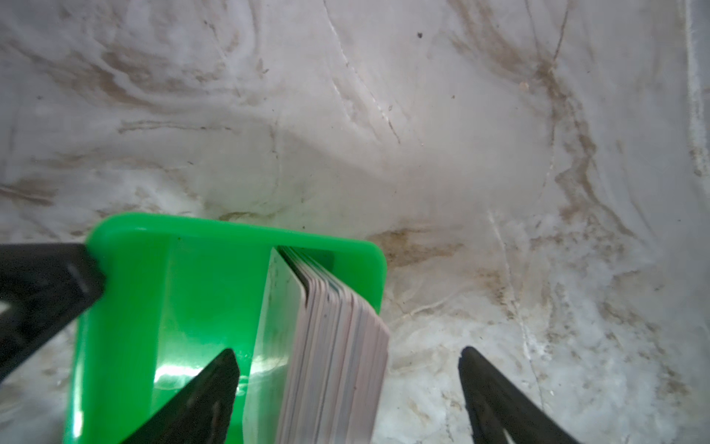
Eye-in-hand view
the point at (133, 63) distance from lens (m): 0.123
3D dist the point at (403, 158) to the point at (402, 315) (m): 0.082
the point at (401, 42) camera depth (m): 0.133
range to the point at (149, 19) (m): 0.122
lens-to-point at (581, 291) distance (m): 0.150
the point at (403, 158) observed depth (m): 0.136
depth at the point at (526, 109) (m): 0.140
the point at (402, 315) camera range (m): 0.141
